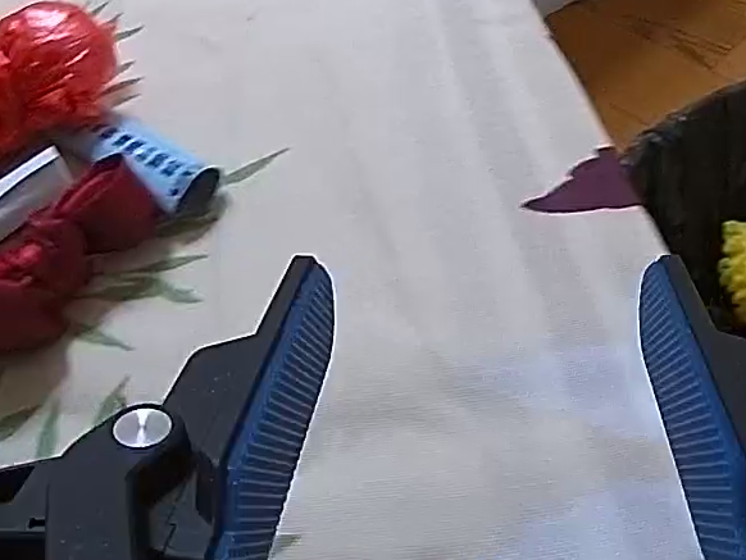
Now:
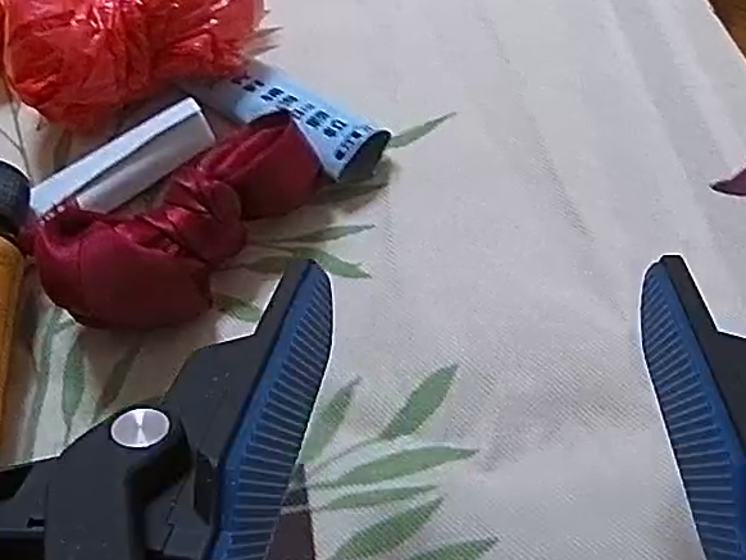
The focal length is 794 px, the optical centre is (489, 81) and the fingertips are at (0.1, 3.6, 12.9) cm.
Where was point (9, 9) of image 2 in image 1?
out of view
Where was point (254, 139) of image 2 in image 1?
[94, 180]
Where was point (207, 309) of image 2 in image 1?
[63, 334]
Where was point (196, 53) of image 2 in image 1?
[54, 105]
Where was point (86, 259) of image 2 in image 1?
out of view
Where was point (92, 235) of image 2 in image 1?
out of view
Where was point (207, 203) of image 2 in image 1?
[54, 239]
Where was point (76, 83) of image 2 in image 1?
out of view
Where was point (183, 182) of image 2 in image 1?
[35, 222]
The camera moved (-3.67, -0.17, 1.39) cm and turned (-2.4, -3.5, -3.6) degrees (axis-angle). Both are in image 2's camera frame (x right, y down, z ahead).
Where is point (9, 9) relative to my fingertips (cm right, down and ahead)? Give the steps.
In image 1: out of view, so can't triangulate
Estimated depth ~ 18.6 cm
Right of the camera ~ -13.0 cm
Down from the camera ~ -1.9 cm
Offset = (right, down, depth) - fingertips = (-13.0, -1.9, 18.6) - (0.1, 3.6, 12.9) = (-13.1, -5.5, 5.7) cm
Would closing now pinch that exact spot? no
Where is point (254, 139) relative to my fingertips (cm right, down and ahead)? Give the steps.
In image 1: (94, 180)
Lens distortion: too large to triangulate
Estimated depth ~ 17.8 cm
Right of the camera ~ -5.5 cm
Down from the camera ~ 1.3 cm
Offset = (right, down, depth) - fingertips = (-5.5, 1.3, 17.8) - (0.1, 3.6, 12.9) = (-5.6, -2.3, 4.9) cm
Would closing now pinch that exact spot? no
